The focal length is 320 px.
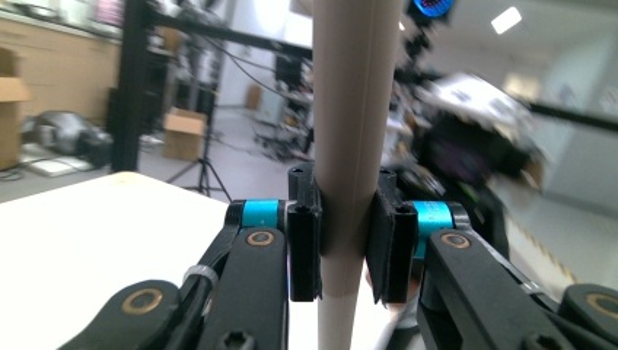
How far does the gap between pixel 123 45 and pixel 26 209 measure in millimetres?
954

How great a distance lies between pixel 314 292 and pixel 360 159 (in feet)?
0.12

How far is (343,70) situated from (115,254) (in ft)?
1.38

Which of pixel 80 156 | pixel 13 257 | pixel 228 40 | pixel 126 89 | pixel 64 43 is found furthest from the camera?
pixel 64 43

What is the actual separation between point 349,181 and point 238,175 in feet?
8.79

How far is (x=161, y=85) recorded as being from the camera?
3164 mm

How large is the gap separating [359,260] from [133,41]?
1358 mm

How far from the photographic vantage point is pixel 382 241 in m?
0.08

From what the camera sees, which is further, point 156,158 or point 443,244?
point 156,158

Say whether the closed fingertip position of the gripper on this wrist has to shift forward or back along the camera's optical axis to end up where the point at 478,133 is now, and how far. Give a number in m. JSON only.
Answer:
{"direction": "forward", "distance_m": 0.044}

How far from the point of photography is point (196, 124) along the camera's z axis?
8.514ft

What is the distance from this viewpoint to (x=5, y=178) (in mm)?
1698

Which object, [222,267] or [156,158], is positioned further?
[156,158]

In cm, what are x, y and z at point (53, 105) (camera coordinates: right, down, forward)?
(-199.9, -53.9, 244.8)

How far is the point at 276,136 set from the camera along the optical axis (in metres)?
3.95

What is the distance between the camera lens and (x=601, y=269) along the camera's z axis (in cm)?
247.6

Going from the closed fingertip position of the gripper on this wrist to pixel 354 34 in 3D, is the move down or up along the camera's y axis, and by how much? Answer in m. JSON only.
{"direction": "up", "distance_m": 0.037}

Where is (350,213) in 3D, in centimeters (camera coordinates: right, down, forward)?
(1.1, 1.1, 8.6)

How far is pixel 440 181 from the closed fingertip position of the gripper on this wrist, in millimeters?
93

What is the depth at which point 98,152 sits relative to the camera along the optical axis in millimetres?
2089

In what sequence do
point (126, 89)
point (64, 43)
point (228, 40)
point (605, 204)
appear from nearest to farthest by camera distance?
point (228, 40) < point (126, 89) < point (64, 43) < point (605, 204)

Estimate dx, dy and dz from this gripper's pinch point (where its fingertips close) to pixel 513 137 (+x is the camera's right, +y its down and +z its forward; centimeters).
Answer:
(9.1, -2.6, 4.0)

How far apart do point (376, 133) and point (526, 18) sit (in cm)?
533.1

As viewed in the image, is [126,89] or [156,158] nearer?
[126,89]

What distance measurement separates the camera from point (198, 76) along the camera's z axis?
3399 millimetres

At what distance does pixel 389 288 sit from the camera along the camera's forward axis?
0.272ft

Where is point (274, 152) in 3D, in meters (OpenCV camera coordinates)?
(-0.400, -0.259, 3.674)
